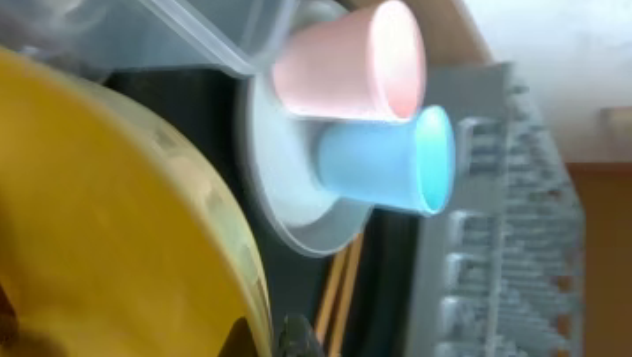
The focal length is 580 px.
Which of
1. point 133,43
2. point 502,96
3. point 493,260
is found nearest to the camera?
point 133,43

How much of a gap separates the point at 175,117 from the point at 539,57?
2.326 feet

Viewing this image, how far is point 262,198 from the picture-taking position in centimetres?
36.4

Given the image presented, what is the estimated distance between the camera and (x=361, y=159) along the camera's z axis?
409mm

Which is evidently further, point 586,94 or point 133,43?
point 586,94

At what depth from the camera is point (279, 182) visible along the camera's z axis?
1.320 feet

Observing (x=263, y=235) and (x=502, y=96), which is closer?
(x=263, y=235)

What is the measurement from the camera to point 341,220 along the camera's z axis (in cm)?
45.9

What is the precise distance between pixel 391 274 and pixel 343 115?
21.3 cm

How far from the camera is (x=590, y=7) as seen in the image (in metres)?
0.751

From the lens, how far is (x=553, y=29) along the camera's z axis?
2.634ft

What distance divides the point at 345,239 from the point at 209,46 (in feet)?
0.894

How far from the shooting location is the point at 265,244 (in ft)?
1.280

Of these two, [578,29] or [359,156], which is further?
[578,29]

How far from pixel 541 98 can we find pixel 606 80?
10.8 centimetres

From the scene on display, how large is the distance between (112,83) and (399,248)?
1.127ft

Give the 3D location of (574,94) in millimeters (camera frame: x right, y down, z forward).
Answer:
(428, -141, 972)

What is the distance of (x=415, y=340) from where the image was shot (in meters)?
0.518

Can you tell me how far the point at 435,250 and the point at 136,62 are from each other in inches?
14.41

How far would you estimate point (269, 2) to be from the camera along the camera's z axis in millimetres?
234

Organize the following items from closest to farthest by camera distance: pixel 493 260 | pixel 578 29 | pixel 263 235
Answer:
pixel 263 235 → pixel 493 260 → pixel 578 29

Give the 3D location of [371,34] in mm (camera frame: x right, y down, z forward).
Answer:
(32, -84, 331)

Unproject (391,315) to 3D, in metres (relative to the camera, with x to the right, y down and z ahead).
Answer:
(0.066, 0.122, 0.529)
